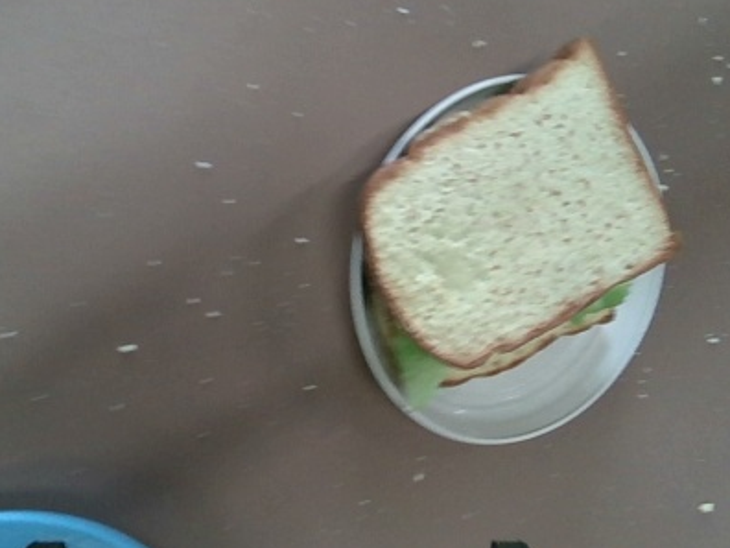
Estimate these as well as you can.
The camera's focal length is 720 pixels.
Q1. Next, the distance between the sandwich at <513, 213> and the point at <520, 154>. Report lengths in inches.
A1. 1.1 in.

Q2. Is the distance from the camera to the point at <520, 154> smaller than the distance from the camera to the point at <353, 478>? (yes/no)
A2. Yes.

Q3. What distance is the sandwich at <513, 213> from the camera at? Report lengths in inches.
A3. 13.3 in.

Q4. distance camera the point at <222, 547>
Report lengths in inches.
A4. 14.5 in.

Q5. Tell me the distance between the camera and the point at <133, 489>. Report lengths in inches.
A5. 13.5 in.

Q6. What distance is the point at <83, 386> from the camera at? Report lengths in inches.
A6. 12.8 in.

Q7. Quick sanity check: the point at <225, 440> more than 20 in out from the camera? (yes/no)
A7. No.

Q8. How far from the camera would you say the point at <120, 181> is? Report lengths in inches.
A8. 12.6 in.

